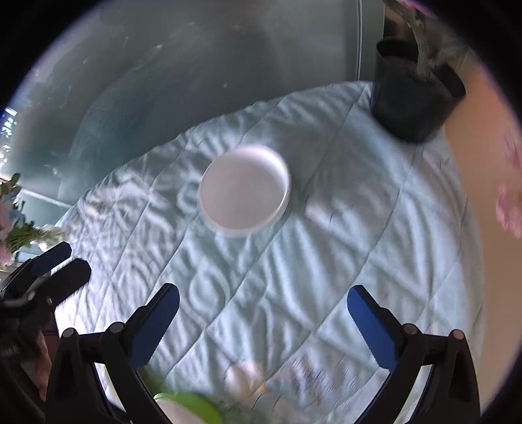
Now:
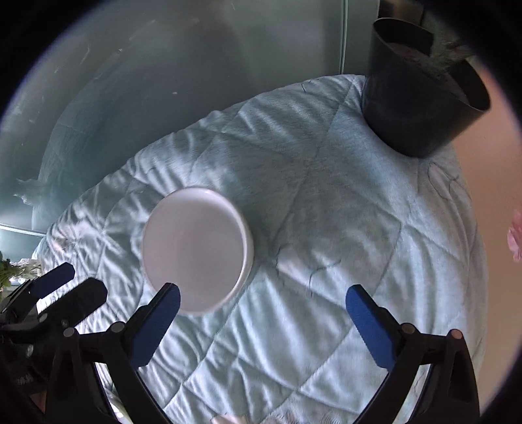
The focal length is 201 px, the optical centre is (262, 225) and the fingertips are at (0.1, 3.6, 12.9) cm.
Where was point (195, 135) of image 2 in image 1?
[244, 117]
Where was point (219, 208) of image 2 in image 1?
[269, 161]
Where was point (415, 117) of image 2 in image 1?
[408, 111]
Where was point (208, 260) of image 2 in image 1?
[253, 202]
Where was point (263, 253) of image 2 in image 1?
[294, 200]
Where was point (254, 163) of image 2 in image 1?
[291, 137]
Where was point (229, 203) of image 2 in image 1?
[278, 156]
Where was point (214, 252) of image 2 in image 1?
[259, 197]
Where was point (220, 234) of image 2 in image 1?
[267, 180]
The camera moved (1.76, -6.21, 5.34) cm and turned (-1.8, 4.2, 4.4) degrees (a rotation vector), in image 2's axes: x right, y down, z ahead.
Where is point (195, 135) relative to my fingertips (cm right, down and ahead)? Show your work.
In image 1: (244, 117)
Lens distortion: too large to triangulate
Depth ≈ 20.1 cm
Right of the camera ≈ -7.5 cm
Down from the camera ≈ -10.1 cm
From the fingertips = (right, down, depth) - fingertips = (-7.5, -10.1, 20.1) - (0.1, 3.6, 12.9) = (-7.6, -13.7, 7.2) cm
Between the fingers? no
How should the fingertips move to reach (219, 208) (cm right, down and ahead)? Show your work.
In image 1: (269, 161)
Lens distortion: small
Corrected for the turn = (269, 161) rotated by (1.8, -4.2, -4.4) degrees = (249, 154)
Disparity in y = 154 - 208 = -54 px
Pixels from centre = 154 - 225 = -71 px
Depth = (focal length * move down - pixels from centre * move ahead) / disparity = (201 * (-6.21) - (-71) * 5.34) / (-54) = (-1248.21 - (-379.14)) / (-54) = -869.07 / (-54) = 16.1 cm
Right of the camera = (x - centre x) * depth / focal length = (219 - 262) * 16.1 / 201 = -3.4 cm
Down from the camera = (y - centre y) * depth / focal length = (208 - 225) * 16.1 / 201 = -1.4 cm
From the fingertips = (right, down, depth) - fingertips = (-3.4, -1.4, 16.1) - (0.1, 3.6, 12.9) = (-3.5, -5.0, 3.2) cm
Between the fingers? no
